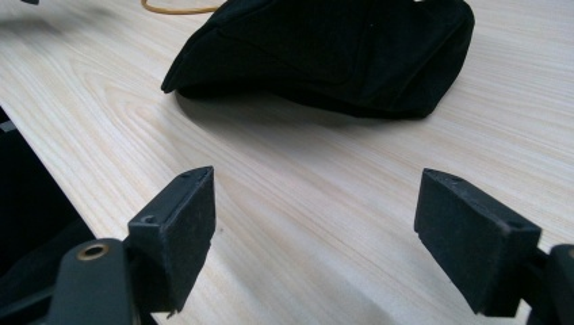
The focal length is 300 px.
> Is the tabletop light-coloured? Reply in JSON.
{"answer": "yes"}
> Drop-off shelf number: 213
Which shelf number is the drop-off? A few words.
Shelf 213
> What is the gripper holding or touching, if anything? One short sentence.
The gripper isn't holding or touching anything.
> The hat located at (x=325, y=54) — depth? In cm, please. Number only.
16.0
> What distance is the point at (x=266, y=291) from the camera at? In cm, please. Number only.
12.7
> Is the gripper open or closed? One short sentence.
The gripper is open.
